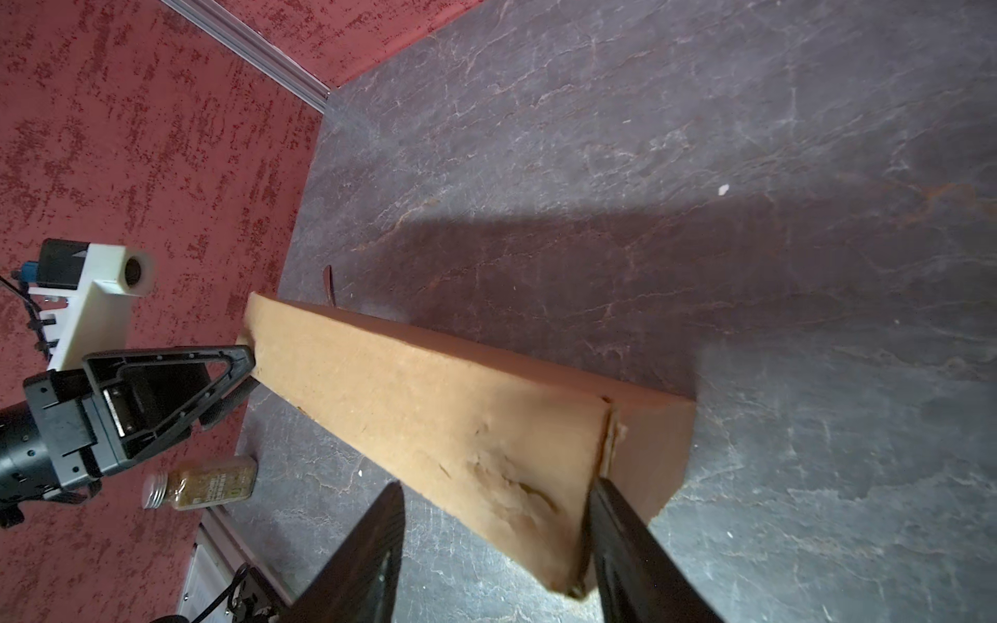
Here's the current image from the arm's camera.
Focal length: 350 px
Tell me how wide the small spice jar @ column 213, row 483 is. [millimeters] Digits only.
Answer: 56
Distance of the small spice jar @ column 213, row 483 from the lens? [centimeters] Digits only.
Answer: 47.7
